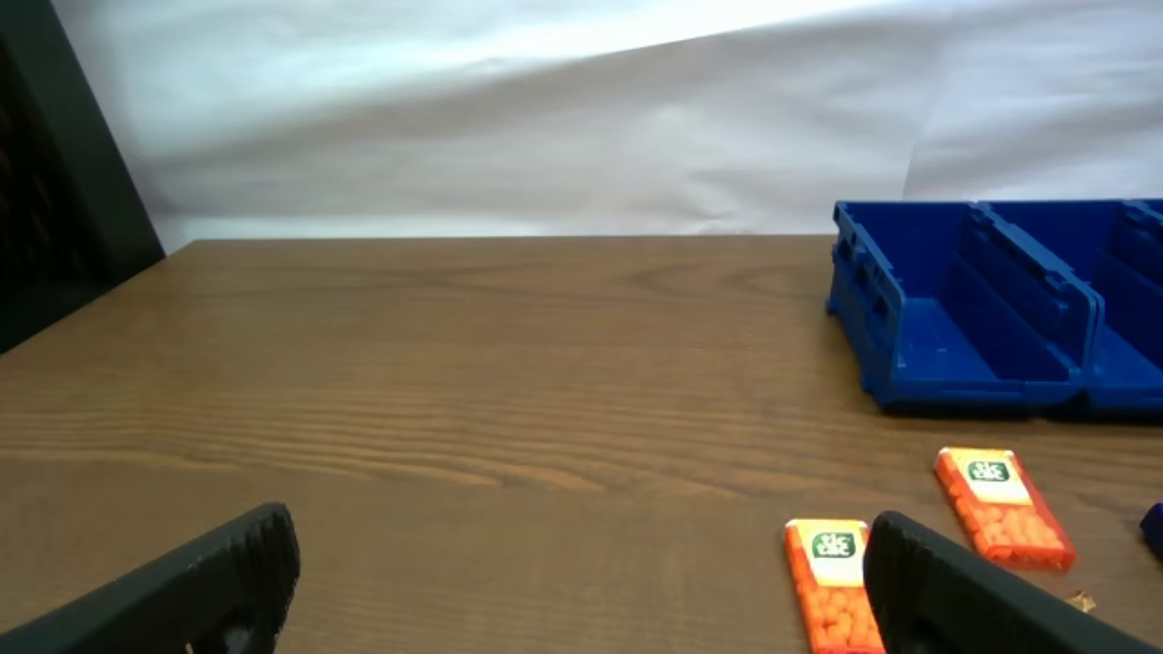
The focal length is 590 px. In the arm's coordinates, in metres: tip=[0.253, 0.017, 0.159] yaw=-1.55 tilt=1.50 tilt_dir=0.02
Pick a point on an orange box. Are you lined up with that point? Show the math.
Orange box: pixel (1014, 533)
Where the gripper would land, going straight down: below the picture
Offset right in the picture ≈ 0.193 m
Offset up in the picture ≈ 0.134 m
Picture right, in the arm's axes = (cos(yaw), sin(yaw)) = (cos(-1.55), sin(-1.55)) = (0.021, -1.000)
Picture up, in the arm's axes = (-sin(yaw), cos(yaw)) = (1.000, 0.021)
Move = offset right × picture right + offset up × picture up = 0.193 × (0.021, -1.000) + 0.134 × (1.000, 0.021) = (0.138, -0.190) m
New position = tip + move = (0.253, 0.017) + (0.138, -0.190) = (0.391, -0.173) m
Length of the move = √(0.138² + (-0.190)²) = 0.235 m
Lined up (within 0.02 m)? 0.235 ≥ 0.02, so no
